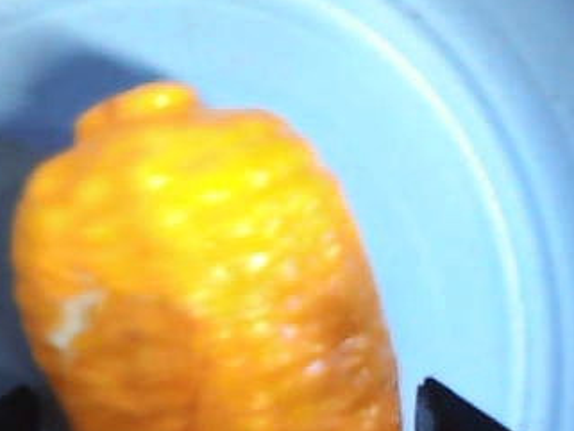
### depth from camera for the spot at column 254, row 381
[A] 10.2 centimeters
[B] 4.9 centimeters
[A] 10.2 centimeters

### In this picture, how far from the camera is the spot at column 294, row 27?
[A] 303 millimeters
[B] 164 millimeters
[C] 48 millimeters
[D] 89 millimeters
[B] 164 millimeters

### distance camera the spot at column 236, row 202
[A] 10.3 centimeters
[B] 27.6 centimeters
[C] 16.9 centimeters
[A] 10.3 centimeters

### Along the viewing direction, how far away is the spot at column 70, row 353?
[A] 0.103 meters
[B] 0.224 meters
[A] 0.103 meters

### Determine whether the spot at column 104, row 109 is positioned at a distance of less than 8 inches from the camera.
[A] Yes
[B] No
[A] Yes

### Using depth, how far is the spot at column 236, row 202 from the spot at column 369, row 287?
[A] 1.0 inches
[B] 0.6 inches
[A] 1.0 inches

